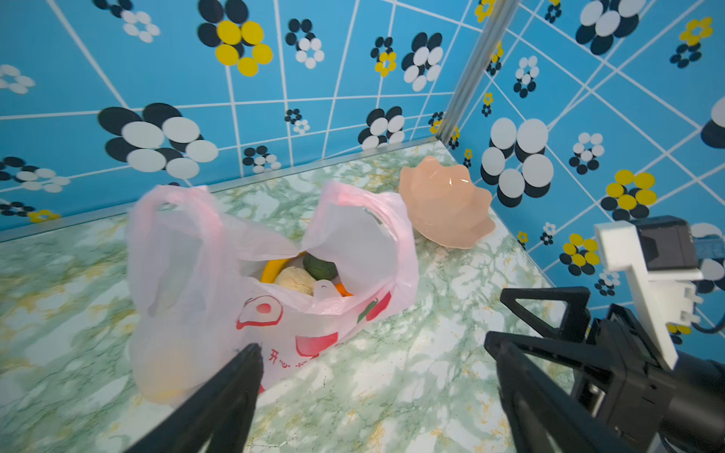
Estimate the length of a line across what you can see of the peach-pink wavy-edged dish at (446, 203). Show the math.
Actual size ≈ 23.4 cm
Edges: (411, 168), (480, 238)
Size in the image = √((480 - 411)² + (238 - 168)²) = 98 px
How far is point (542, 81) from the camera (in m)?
0.577
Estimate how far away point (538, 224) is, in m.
0.671
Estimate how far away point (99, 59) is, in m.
0.357
